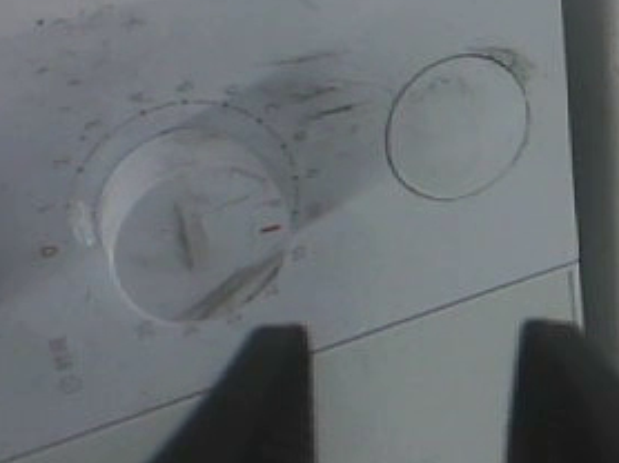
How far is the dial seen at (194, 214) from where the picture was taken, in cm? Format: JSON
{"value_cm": 21.7}

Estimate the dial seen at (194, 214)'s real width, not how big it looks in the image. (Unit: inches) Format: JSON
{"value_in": 1.4}

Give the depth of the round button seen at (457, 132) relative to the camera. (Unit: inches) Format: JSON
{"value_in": 9.9}

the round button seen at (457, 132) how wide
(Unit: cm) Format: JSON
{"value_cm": 3.5}

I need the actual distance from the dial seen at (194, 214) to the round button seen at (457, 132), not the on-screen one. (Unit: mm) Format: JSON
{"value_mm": 65}

